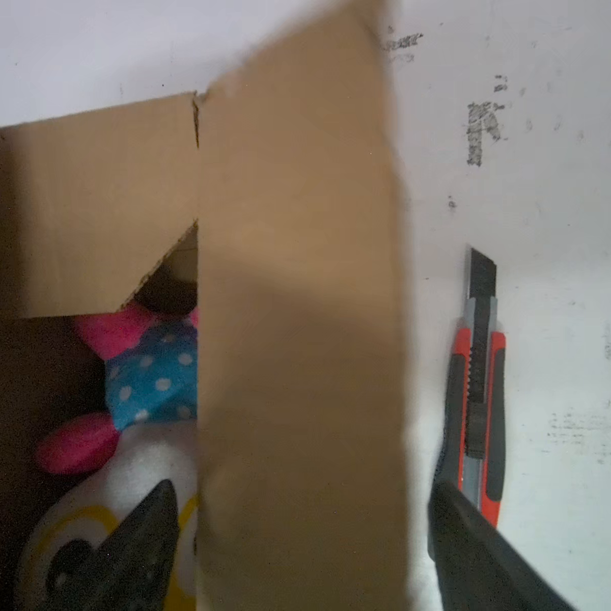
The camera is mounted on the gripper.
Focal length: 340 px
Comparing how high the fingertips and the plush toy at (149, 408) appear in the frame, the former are lower.
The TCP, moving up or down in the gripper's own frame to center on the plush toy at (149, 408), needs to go 0.033 m down.
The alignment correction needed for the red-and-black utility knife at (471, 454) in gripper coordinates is 0.107 m right and 0.092 m down.
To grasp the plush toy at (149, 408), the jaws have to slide left.
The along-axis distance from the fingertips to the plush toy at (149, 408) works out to 0.068 m.
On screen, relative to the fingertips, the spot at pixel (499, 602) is lower.
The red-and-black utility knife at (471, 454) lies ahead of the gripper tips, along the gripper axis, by 0.090 m.
